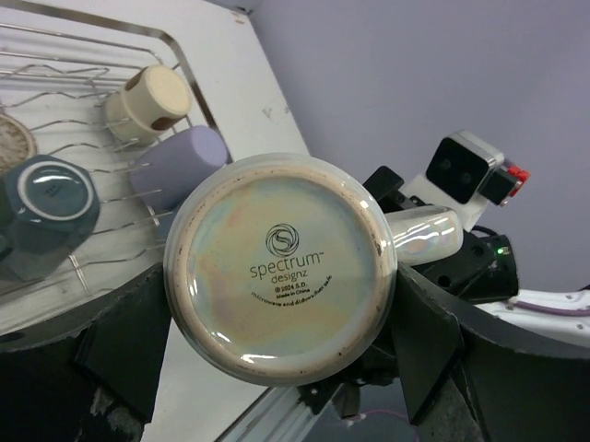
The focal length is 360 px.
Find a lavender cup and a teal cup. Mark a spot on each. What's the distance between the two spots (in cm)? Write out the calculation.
Lavender cup: pixel (180, 157), depth: about 39.5 cm
Teal cup: pixel (41, 203), depth: about 25.3 cm
Offset in the image plane: about 7.9 cm
Depth offset = 39.5 - 25.3 = 14.2 cm
Straight-line distance = sqrt(offset in the image plane^2 + depth offset^2) = sqrt(7.9^2 + 14.2^2) = 16.2 cm
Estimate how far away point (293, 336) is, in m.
0.130
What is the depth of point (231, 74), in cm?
72.5
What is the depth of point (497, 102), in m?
0.677
